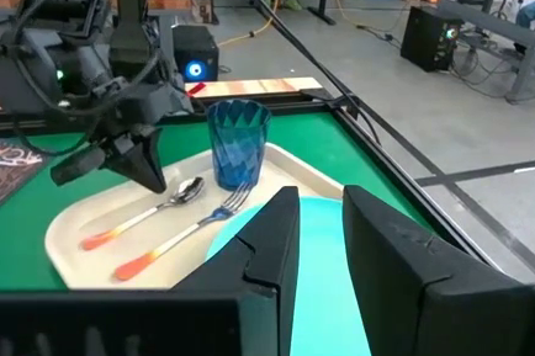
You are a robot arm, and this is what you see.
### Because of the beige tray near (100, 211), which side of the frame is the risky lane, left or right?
Left.

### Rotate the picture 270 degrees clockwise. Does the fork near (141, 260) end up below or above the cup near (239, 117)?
Below.

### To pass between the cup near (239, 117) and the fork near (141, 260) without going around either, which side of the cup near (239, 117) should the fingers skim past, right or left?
Left.

